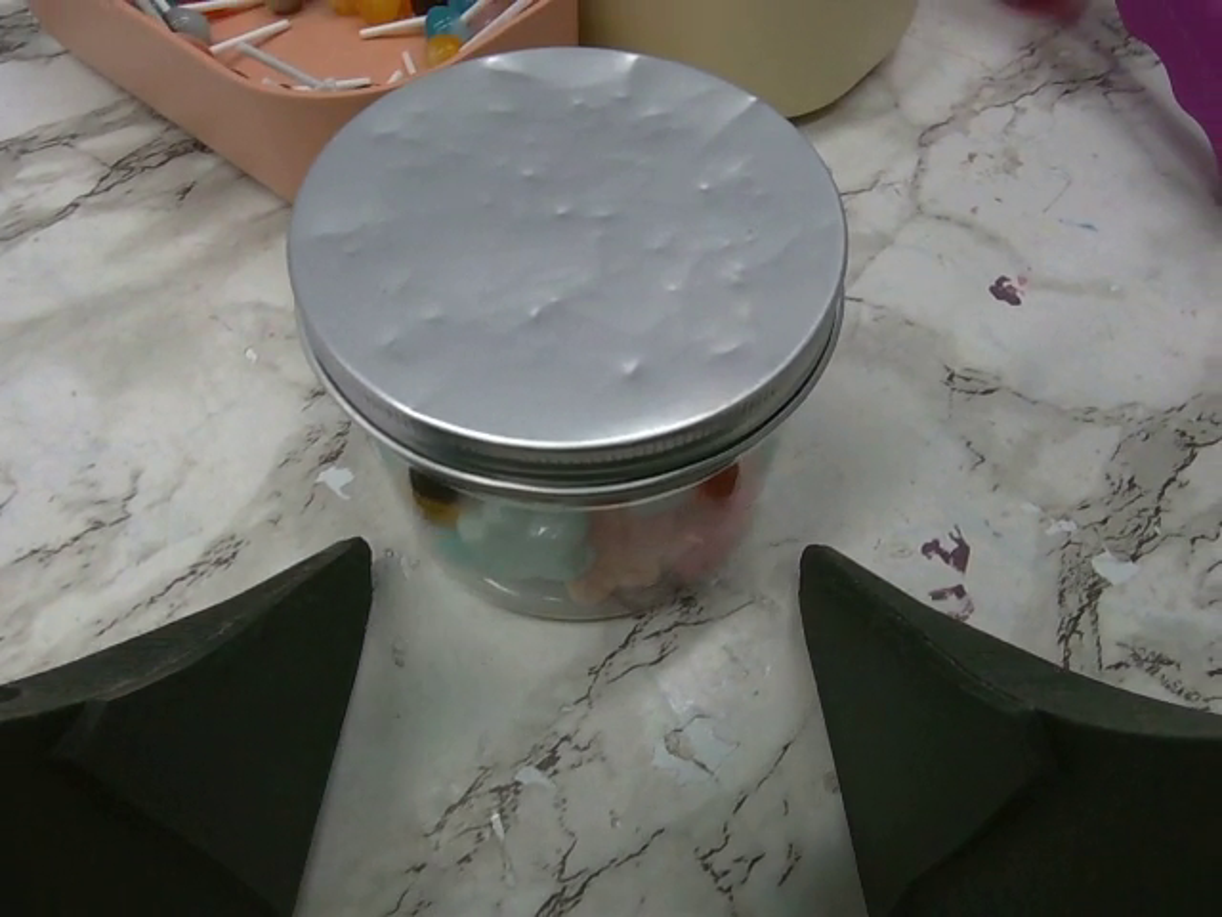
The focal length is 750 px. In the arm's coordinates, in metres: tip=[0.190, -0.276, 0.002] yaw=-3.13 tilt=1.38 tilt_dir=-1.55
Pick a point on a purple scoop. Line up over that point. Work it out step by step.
Purple scoop: at (1169, 33)
Spot straight below the gripper: (583, 562)
Gap right in the picture ≈ 0.169 m
Gap up in the picture ≈ 0.162 m
Picture right, in the arm's axes = (cos(yaw), sin(yaw)) = (cos(-3.13), sin(-3.13)) = (-1.000, -0.012)
Picture up, in the arm's axes = (-sin(yaw), cos(yaw)) = (0.012, -1.000)
Move = gap right × picture right + gap up × picture up = 0.169 × (-1.000, -0.012) + 0.162 × (0.012, -1.000) = (-0.167, -0.164) m
Goal = tip + move = (0.190, -0.276) + (-0.167, -0.164) = (0.023, -0.440) m
Distance to move = √((-0.167)² + (-0.164)²) = 0.234 m
Lined up before the move (within 0.02 m)? 0.234 ≥ 0.02, so no
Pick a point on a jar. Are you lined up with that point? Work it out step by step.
Jar: at (566, 256)
Spot straight below the gripper: (583, 562)
Gap right in the picture ≈ 0.000 m
Gap up in the picture ≈ 0.016 m
Picture right, in the arm's axes = (cos(yaw), sin(yaw)) = (cos(-3.13), sin(-3.13)) = (-1.000, -0.012)
Picture up, in the arm's axes = (-sin(yaw), cos(yaw)) = (0.012, -1.000)
Move = gap right × picture right + gap up × picture up = 0.000 × (-1.000, -0.012) + 0.016 × (0.012, -1.000) = (0.000, -0.016) m
Goal = tip + move = (0.190, -0.276) + (0.000, -0.016) = (0.190, -0.292) m
Distance to move = √(0.000² + (-0.016)²) = 0.016 m
Lined up (within 0.02 m)? 0.016 < 0.02, so yes
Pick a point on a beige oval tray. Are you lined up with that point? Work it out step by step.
Beige oval tray: at (270, 128)
Spot straight below the gripper: (583, 562)
Gap right in the picture ≈ -0.077 m
Gap up in the picture ≈ 0.102 m
Picture right, in the arm's axes = (cos(yaw), sin(yaw)) = (cos(-3.13), sin(-3.13)) = (-1.000, -0.012)
Picture up, in the arm's axes = (-sin(yaw), cos(yaw)) = (0.012, -1.000)
Move = gap right × picture right + gap up × picture up = -0.077 × (-1.000, -0.012) + 0.102 × (0.012, -1.000) = (0.078, -0.101) m
Goal = tip + move = (0.190, -0.276) + (0.078, -0.101) = (0.268, -0.377) m
Distance to move = √(0.078² + (-0.101)²) = 0.128 m
Lined up (within 0.02 m)? 0.128 ≥ 0.02, so no
